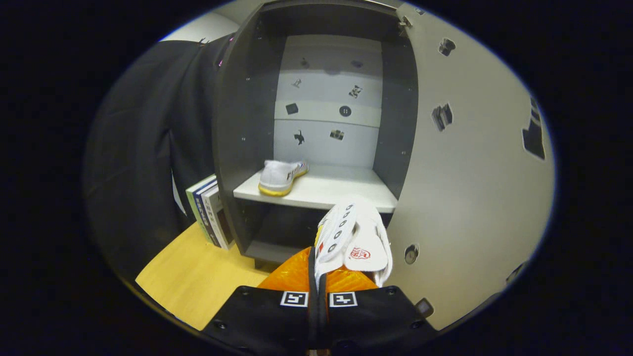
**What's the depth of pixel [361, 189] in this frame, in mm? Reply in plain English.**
The estimated depth of pixel [361, 189] from the camera is 368 mm.

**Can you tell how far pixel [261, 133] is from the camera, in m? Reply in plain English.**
The z-distance from the camera to pixel [261, 133] is 0.418 m.

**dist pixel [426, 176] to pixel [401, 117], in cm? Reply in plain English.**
Measured in 3D, the distance from pixel [426, 176] to pixel [401, 117] is 18.7 cm.

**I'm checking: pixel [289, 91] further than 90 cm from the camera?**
Nope

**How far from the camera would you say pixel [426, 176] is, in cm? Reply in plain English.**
From where the picture was taken, pixel [426, 176] is about 21.2 cm away.

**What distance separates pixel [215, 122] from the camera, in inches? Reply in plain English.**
From the viewpoint of this photo, pixel [215, 122] is 8.6 in away.

